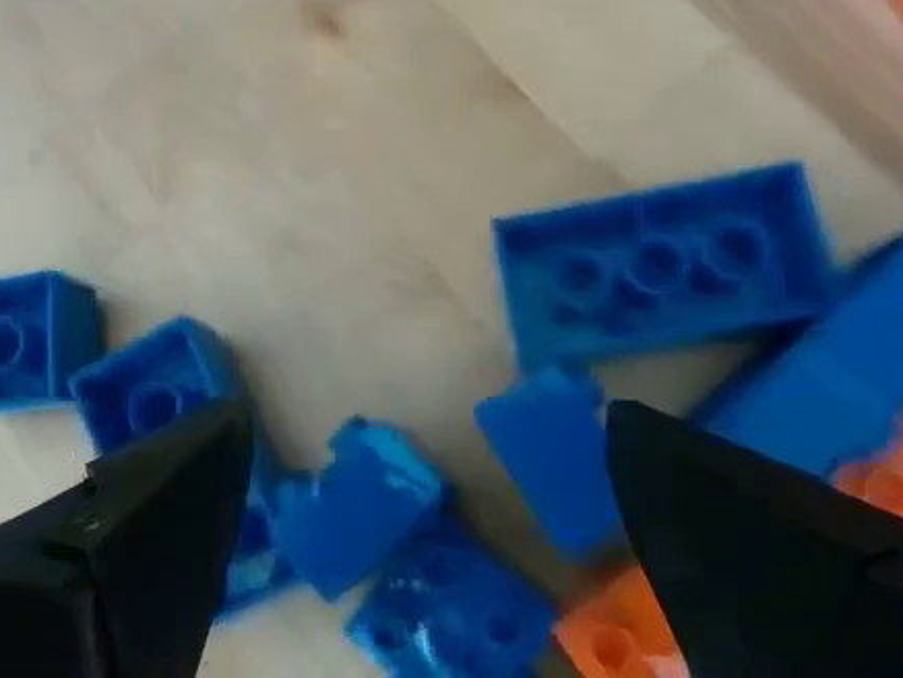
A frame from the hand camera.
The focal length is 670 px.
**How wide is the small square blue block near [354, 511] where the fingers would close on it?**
~0.8 in.

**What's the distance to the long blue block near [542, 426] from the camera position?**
~4.9 in.

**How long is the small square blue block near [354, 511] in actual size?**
~1.2 in.

